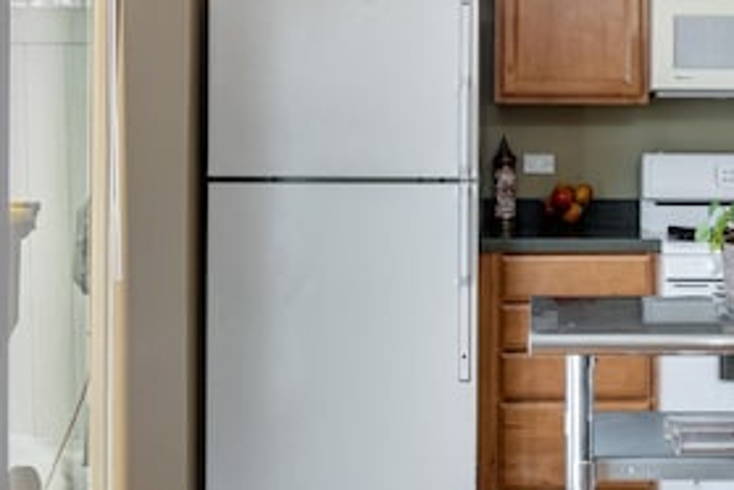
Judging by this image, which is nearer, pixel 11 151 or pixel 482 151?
pixel 11 151

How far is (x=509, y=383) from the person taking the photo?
338cm

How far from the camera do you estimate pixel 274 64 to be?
3.16 metres

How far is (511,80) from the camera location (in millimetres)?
3495

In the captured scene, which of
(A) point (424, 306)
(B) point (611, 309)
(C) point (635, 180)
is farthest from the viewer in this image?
(C) point (635, 180)

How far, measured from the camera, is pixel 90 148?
2.48 m

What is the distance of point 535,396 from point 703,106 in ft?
4.13

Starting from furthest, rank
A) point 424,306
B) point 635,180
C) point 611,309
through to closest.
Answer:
point 635,180
point 424,306
point 611,309

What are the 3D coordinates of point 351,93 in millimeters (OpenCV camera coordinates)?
(-44, -455, 3136)

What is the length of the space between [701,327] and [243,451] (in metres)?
1.72

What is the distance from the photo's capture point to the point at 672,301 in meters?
2.27

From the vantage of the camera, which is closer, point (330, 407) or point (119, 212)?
point (119, 212)

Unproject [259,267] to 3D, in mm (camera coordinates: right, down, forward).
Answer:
(-311, 61, 3223)

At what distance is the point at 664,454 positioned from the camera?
6.88 feet

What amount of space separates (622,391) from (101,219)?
1.75 m

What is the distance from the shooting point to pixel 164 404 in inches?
110

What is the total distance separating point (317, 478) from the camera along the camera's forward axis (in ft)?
10.7

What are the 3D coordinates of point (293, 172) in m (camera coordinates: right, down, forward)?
(-0.21, -0.22, 3.18)

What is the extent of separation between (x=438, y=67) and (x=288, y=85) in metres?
0.45

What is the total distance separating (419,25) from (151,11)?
2.81 ft

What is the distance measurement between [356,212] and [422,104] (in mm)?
379

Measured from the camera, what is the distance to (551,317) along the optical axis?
6.93 feet

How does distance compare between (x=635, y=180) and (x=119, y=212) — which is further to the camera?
(x=635, y=180)
